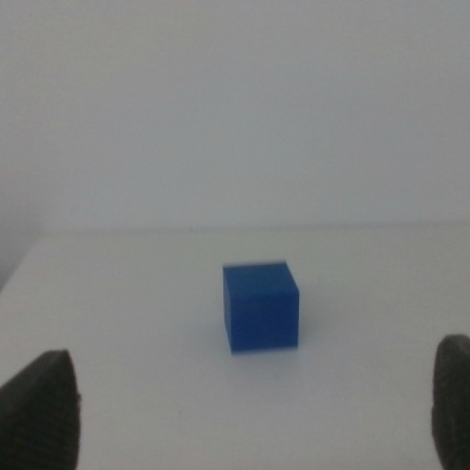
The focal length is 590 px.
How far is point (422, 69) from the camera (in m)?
0.60
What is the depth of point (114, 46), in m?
0.58
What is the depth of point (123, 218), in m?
0.66
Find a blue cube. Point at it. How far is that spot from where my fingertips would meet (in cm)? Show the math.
Where the fingertips would meet: pixel (260, 389), depth ≈ 11.9 cm
Blue cube: pixel (260, 286), depth ≈ 44.9 cm
Forward = object depth − fingertip depth = 44.9 − 11.9 = 33.0 cm
Right of the fingertips ≈ 1.1 cm
Down from the fingertips ≈ 0.8 cm
Total distance = √(forward² + right² + down²) = √(33.0² + 1.1² + 0.8²) = 33.0 cm
